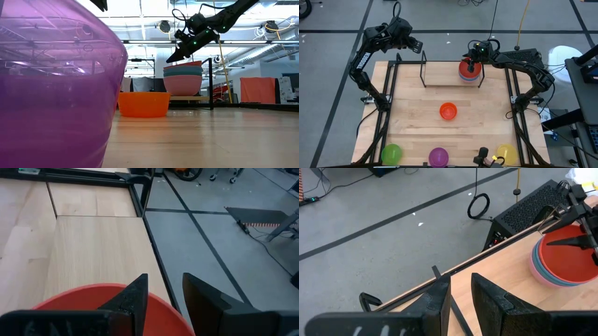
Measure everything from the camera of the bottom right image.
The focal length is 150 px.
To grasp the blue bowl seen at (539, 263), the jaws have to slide right.
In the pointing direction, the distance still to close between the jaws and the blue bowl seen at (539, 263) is 261 millimetres.
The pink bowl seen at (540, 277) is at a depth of 412 millimetres.
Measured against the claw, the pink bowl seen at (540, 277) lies right.
